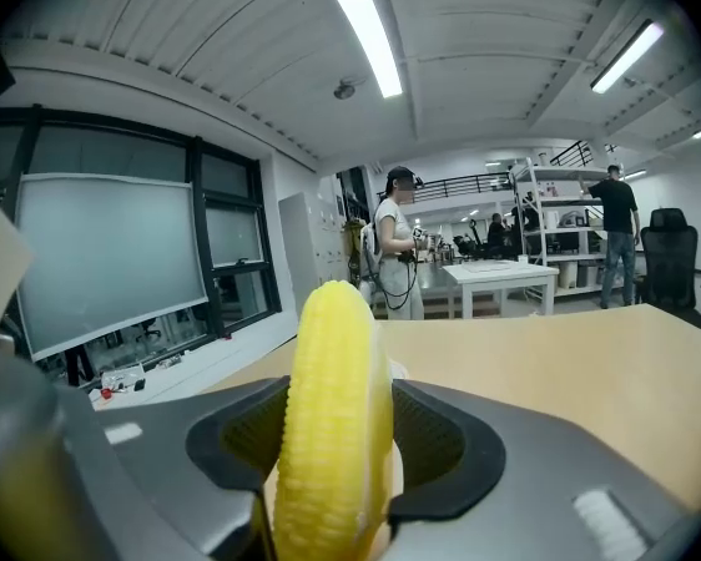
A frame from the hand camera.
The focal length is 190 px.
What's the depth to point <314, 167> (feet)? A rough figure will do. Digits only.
10
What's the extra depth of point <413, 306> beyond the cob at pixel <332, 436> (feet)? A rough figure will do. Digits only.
4
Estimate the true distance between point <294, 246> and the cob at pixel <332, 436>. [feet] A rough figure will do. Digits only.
7
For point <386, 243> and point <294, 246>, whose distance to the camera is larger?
point <294, 246>
